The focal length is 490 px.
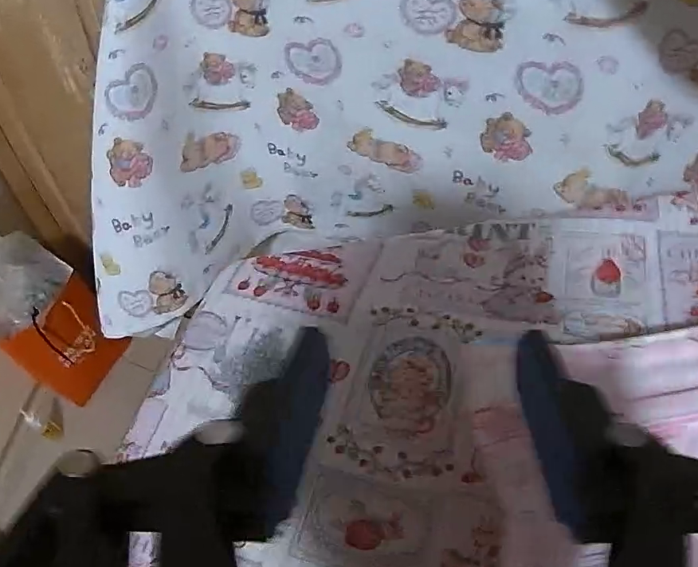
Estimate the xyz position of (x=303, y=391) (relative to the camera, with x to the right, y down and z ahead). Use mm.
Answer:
(-10, 23, 103)

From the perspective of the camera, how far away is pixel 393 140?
0.283 meters

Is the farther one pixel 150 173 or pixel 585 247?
pixel 150 173

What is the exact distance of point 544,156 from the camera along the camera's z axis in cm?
24.9

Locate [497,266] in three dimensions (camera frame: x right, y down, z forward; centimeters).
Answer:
(6.2, -0.6, 19.8)

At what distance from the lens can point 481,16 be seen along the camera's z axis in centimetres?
20.0

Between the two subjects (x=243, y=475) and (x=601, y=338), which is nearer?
(x=243, y=475)

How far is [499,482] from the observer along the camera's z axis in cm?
13.8

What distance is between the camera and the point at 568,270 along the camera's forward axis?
0.618ft

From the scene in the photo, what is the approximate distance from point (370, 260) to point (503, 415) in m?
0.085

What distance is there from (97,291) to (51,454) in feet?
2.500

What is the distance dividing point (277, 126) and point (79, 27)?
46.4 centimetres

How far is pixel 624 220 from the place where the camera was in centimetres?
19.4

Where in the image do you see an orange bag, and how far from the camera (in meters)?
(74, 344), 0.865 meters

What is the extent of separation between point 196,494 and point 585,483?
6.3cm

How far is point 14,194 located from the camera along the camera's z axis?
2.984ft

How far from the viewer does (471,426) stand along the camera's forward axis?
0.150 m
